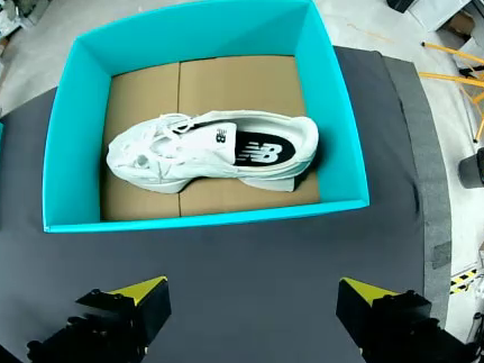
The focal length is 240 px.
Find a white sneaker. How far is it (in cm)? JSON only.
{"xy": [263, 148], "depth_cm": 30.3}
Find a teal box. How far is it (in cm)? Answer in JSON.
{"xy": [235, 26], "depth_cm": 29.5}
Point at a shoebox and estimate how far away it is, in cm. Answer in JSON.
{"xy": [240, 53], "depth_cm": 36.6}
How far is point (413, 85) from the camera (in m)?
0.397
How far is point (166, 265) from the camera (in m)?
0.333
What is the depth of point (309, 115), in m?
0.356
